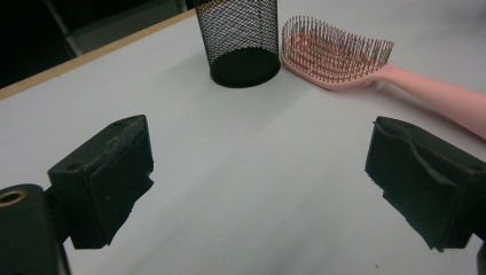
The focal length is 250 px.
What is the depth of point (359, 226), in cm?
14.7
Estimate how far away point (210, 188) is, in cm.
18.1
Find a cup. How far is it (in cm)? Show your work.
Location: (241, 39)
Edge pixels: (204, 44), (277, 40)
Span in pixels = √((277 − 204)² + (44 − 40)²) = 73 px
Actual span ≈ 7.9 cm
Distance = focal length × actual span / span in pixels = 250 × 7.9 / 73 = 27.1 cm
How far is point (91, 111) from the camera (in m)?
0.28
